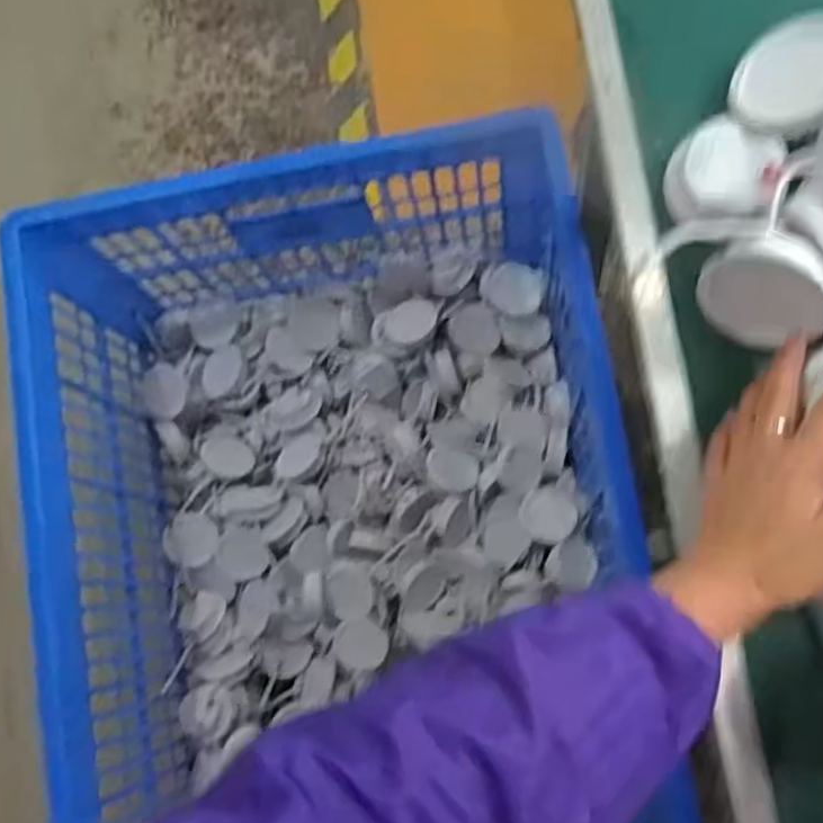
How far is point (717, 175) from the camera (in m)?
0.472
